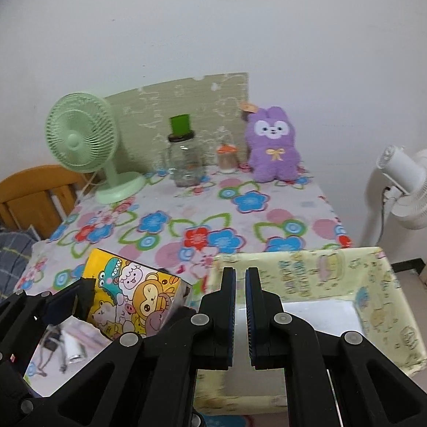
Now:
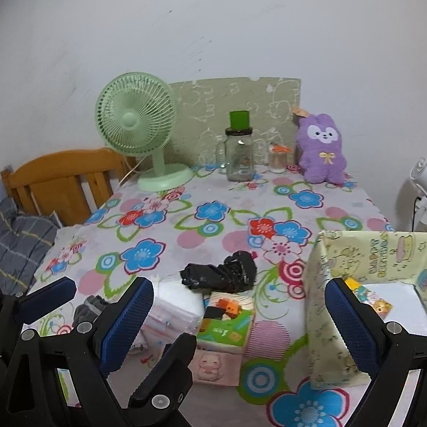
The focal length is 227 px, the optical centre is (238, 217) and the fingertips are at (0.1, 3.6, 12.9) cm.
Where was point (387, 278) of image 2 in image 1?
[315, 297]
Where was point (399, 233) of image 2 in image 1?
[323, 249]
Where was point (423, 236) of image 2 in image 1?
[356, 252]
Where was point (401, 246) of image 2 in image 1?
[323, 266]
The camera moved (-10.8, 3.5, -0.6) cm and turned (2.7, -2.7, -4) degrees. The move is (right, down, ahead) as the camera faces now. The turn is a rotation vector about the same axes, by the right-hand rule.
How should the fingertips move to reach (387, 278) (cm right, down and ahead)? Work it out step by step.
Same point in image 1: (315, 297)
Lens distortion: too large to triangulate
Depth ≈ 26.0 cm
Right of the camera ≈ 21.0 cm
Down from the camera ≈ 8.5 cm
From the fingertips = (right, down, depth) - fingertips = (21.0, 8.5, 26.0) - (0.1, 3.6, 12.9) = (20.9, 4.9, 13.1) cm
Between the fingers? no
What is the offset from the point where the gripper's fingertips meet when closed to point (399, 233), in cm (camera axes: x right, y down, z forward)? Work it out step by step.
Same point in image 1: (323, 249)
Lens distortion: too large to triangulate
Depth ≈ 23.1 cm
Right of the camera ≈ 20.1 cm
Down from the camera ≈ 1.9 cm
From the fingertips = (right, down, depth) - fingertips = (20.1, 1.9, 23.1) - (0.1, 3.6, 12.9) = (20.0, -1.7, 10.2) cm
Between the fingers? no
